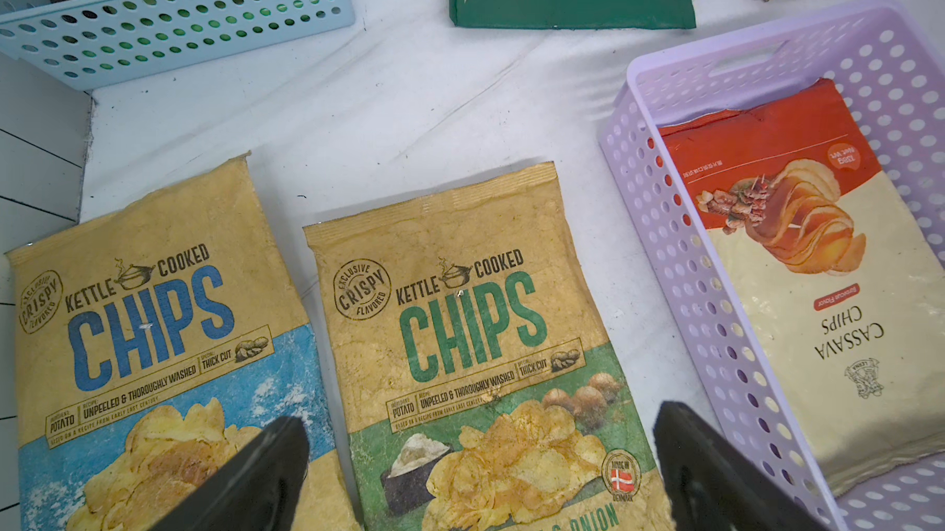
In this wrist-cam shot, is the onion CHIPS bag seen at column 483, row 347 on the left or the right side of the fingers?
Answer: I'd say right.
How much approach distance remains between the fingertips and the onion CHIPS bag seen at column 483, row 347 in centimetres?
Answer: 13.7 centimetres.
